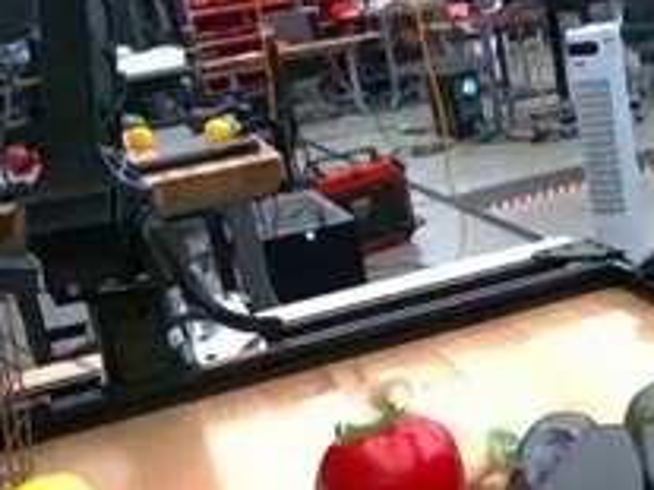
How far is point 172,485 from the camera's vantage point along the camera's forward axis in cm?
63.8

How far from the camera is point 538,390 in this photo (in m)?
0.661

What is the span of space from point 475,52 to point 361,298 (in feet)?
15.897

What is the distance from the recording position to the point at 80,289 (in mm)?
757

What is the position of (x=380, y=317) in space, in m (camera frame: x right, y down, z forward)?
(0.045, 0.058, 0.834)

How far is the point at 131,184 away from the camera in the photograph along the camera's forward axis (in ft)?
2.410

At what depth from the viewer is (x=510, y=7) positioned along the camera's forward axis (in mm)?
5348

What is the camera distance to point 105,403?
0.770 metres

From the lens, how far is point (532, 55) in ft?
18.443

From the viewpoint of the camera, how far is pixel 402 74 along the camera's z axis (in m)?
5.539

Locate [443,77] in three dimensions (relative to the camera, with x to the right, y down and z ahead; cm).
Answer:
(63.1, -88.2, 549.0)

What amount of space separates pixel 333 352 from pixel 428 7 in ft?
15.760

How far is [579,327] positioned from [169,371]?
12.12 inches

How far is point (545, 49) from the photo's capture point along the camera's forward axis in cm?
556.4

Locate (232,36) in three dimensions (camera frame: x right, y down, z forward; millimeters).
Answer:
(-437, -1025, 5350)
